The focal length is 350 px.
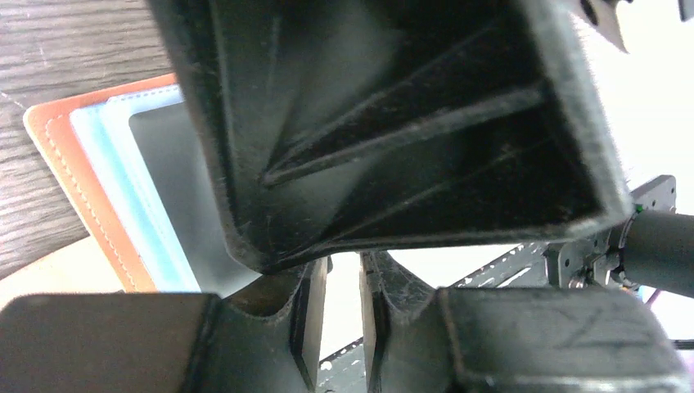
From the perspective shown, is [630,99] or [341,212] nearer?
[341,212]

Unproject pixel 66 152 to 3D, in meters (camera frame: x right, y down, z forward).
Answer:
(-0.088, -0.014, 0.109)

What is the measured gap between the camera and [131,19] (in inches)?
4.57

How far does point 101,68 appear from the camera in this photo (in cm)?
11.4

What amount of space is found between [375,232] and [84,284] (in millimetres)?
108

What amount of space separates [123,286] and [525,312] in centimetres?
13.3

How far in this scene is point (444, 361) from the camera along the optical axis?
0.034 m

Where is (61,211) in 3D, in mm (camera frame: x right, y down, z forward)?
(-92, 4, 113)

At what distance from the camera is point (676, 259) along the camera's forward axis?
25.1 centimetres

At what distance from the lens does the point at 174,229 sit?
0.120 meters

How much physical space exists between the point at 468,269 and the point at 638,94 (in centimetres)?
23.5

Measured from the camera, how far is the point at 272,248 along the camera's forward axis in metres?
0.080

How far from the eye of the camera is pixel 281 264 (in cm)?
8.5

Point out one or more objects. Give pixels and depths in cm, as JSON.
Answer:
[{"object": "card holder", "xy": [89, 187], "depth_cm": 11.4}]

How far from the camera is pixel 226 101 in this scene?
5.3cm

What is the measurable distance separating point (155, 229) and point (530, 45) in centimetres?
12.0

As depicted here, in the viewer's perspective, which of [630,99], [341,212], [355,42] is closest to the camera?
[355,42]
